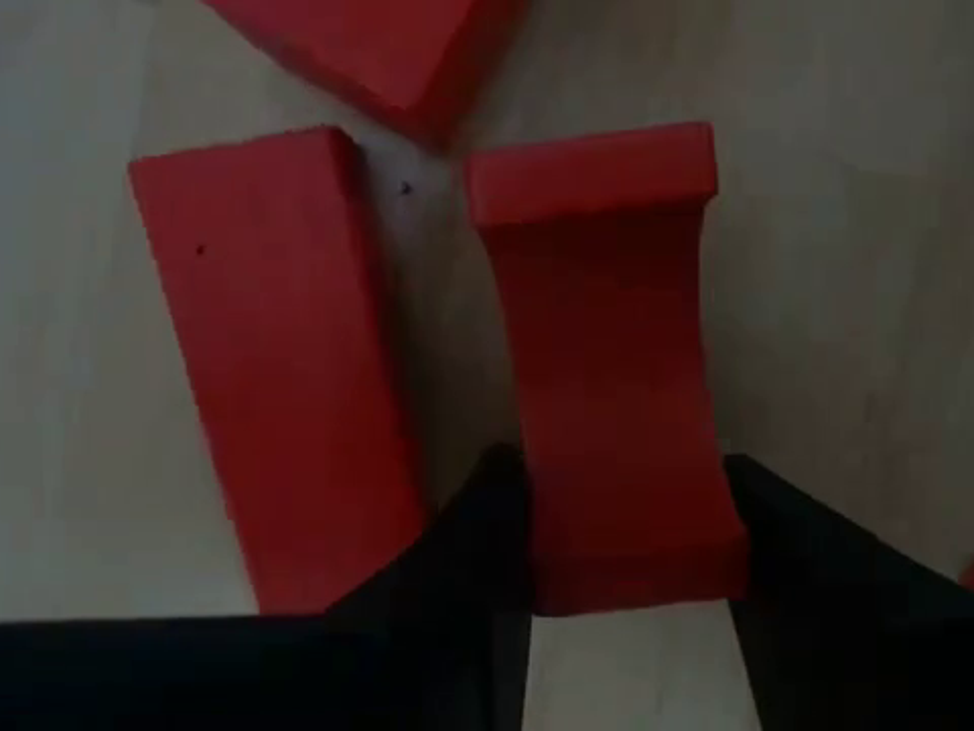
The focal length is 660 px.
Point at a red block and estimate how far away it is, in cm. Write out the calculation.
Pixel: (256, 214)
Edges: (194, 391), (387, 354)
Size in pixels = √((387 - 194)² + (391 - 354)²) = 197 px
Physical size ≈ 2.8 cm
Distance from the camera = focal length · physical size / size in pixels = 660 · 2.8 / 197 = 9.4 cm
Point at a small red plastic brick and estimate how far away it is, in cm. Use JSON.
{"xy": [400, 53], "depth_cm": 7.7}
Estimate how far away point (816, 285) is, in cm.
11.7
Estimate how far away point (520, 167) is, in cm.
7.6
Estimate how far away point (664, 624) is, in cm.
12.6
